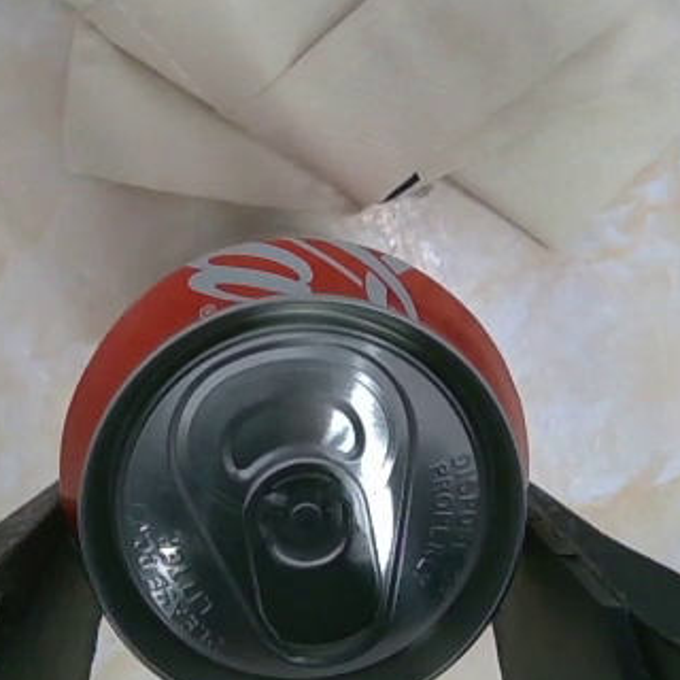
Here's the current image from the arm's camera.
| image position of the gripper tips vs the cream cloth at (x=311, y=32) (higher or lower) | lower |
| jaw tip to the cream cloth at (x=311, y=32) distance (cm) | 9.0 |
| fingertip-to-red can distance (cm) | 4.5 |
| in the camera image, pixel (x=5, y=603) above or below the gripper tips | below |
